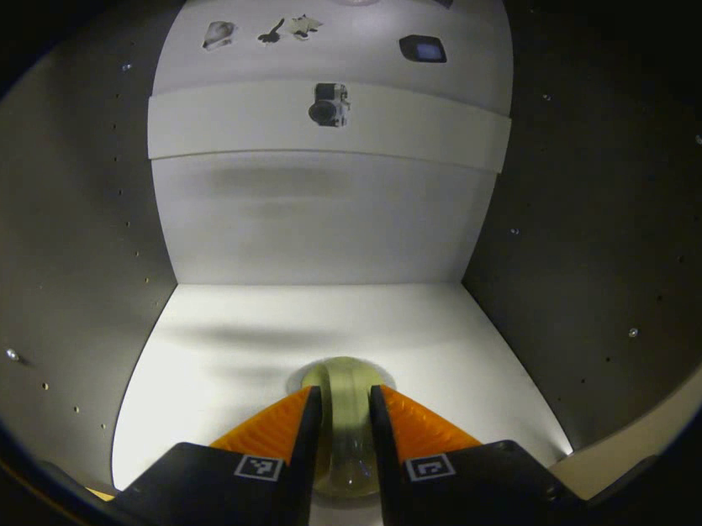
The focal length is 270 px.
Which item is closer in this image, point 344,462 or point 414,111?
point 344,462

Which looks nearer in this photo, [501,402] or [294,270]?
[501,402]

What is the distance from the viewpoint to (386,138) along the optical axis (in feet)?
0.73

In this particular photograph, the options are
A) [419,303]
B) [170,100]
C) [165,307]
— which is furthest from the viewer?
[419,303]

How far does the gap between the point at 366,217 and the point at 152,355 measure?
26.1 centimetres

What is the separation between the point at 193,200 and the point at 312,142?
5.28 inches

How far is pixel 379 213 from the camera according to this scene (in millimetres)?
270

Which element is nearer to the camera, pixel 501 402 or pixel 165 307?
pixel 501 402

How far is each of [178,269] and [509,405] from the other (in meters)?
0.38

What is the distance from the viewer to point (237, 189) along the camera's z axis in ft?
0.77

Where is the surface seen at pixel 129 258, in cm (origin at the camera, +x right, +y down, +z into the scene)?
(-18.5, -0.5, 17.0)

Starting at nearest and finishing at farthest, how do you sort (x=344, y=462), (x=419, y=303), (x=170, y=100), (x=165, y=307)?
(x=344, y=462) → (x=170, y=100) → (x=165, y=307) → (x=419, y=303)

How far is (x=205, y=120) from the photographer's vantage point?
0.19 metres

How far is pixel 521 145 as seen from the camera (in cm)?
21.5

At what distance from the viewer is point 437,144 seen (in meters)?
0.23

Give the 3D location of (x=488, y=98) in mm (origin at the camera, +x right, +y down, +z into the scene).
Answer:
(146, -195, 204)

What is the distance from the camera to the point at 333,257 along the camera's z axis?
0.29m

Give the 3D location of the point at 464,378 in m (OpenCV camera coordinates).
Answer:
(0.105, 0.119, 0.210)

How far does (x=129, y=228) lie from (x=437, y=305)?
0.33 meters

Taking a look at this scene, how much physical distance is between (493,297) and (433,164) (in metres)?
0.18

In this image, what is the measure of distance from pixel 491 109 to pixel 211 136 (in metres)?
0.28

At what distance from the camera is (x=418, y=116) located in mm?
213

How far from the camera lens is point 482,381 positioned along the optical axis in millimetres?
206
